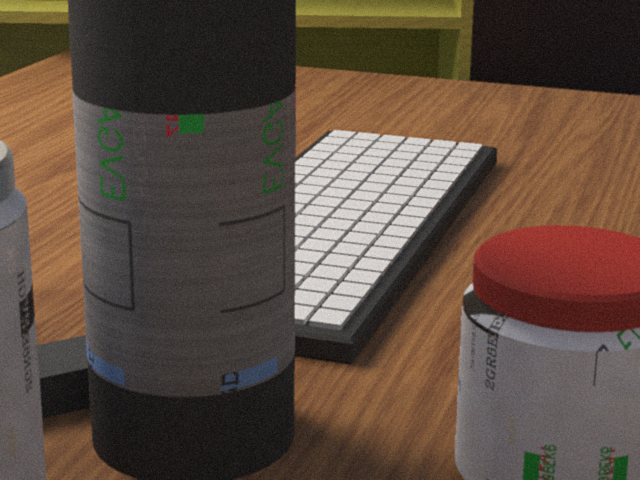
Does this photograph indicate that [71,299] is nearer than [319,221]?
Yes

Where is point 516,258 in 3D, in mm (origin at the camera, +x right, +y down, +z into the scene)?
(76, 7, 518)

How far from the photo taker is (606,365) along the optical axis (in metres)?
0.488

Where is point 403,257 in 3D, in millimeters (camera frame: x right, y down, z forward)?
(47, 10, 749)

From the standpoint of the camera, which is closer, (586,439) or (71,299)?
(586,439)

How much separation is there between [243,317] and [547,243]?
125mm

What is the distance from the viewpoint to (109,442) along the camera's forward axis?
0.551 metres

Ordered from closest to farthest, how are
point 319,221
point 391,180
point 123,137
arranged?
point 123,137 → point 319,221 → point 391,180

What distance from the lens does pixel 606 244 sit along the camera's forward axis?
53.3 cm

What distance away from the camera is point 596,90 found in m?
3.986

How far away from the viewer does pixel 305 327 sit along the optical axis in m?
0.657

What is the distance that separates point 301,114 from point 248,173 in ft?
1.954

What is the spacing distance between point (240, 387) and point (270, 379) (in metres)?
0.016

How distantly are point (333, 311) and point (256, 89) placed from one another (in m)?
0.197

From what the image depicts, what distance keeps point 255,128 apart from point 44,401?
0.175 meters

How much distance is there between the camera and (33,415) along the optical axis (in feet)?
1.612

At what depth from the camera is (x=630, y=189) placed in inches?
36.05

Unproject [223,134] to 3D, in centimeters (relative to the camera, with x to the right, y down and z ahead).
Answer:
(-3.6, -3.9, 49.5)

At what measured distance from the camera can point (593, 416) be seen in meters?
0.494

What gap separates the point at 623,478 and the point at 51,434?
24.4 centimetres

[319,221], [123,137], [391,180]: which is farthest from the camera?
[391,180]

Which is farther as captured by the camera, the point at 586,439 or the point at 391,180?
the point at 391,180

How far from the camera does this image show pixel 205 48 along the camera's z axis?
482 millimetres
